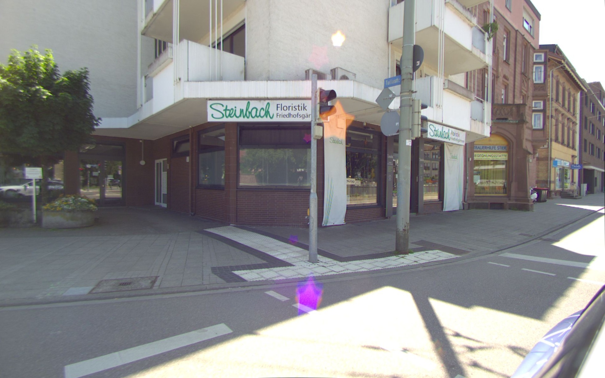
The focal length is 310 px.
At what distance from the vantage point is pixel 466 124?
11.6 metres

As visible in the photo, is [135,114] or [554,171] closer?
[135,114]

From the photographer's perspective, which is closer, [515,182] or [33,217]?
[33,217]

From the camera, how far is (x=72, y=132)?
30.4 ft

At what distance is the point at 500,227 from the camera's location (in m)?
10.3

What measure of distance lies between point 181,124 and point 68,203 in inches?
174

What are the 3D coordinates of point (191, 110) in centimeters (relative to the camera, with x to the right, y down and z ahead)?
(-312, -212, 916)

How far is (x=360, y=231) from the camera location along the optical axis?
28.8ft

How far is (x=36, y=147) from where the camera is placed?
8430 millimetres

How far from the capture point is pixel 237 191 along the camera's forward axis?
376 inches

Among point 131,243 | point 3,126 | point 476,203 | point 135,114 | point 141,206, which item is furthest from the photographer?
point 476,203

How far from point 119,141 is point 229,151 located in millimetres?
8173

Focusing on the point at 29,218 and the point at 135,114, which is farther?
the point at 135,114

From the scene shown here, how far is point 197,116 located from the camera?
10115 mm

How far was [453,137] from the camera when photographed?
1115 centimetres

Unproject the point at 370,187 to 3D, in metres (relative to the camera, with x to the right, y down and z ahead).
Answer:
(2.58, 0.09, 11.30)

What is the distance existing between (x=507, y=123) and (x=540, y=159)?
1753 centimetres

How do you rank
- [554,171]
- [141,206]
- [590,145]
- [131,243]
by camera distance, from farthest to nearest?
[590,145] → [554,171] → [141,206] → [131,243]

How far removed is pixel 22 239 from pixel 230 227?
4.76 m

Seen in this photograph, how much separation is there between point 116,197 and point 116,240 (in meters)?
10.5

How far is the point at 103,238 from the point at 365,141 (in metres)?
10.0

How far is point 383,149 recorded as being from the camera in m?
11.4

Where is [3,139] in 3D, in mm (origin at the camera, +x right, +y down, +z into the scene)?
(-7695, -1151, 8159)
